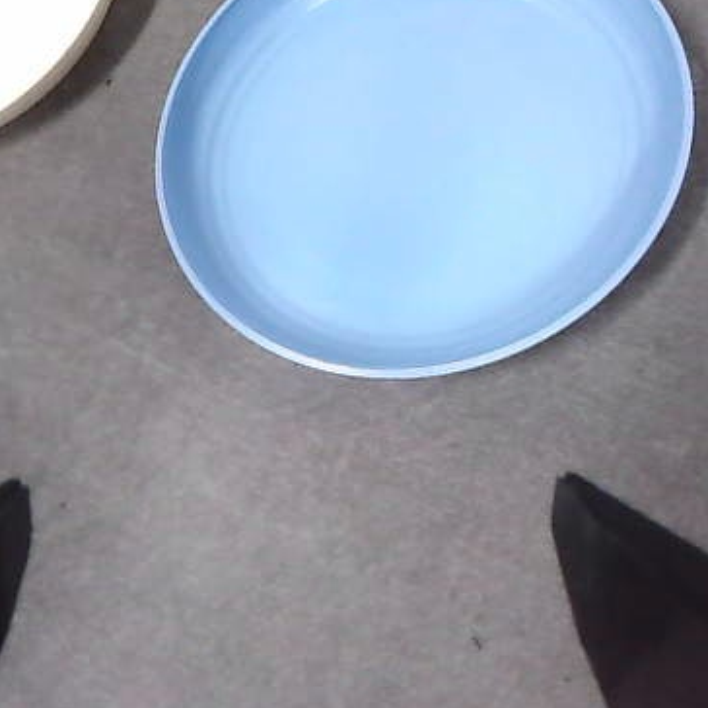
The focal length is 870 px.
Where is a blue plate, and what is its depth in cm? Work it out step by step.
Location: (424, 131)
Opposite edges: (160, 141), (689, 141)
Apparent size = 689 - 160 = 529 px
Actual size ≈ 19.8 cm
Distance from the camera = focal length · actual size / apparent size = 870 · 19.8 / 529 = 32.6 cm
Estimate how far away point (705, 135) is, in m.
0.323
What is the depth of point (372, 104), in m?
0.359
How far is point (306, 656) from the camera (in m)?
0.297
